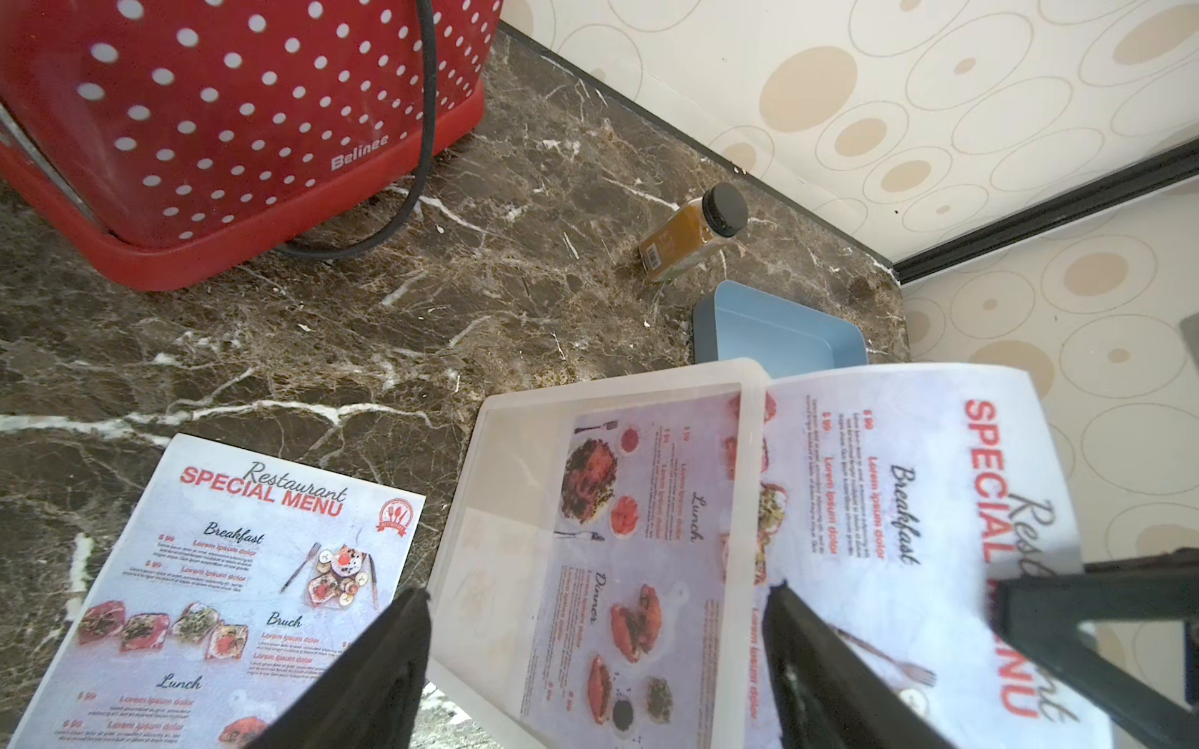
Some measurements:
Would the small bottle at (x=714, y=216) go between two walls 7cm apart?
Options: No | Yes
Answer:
Yes
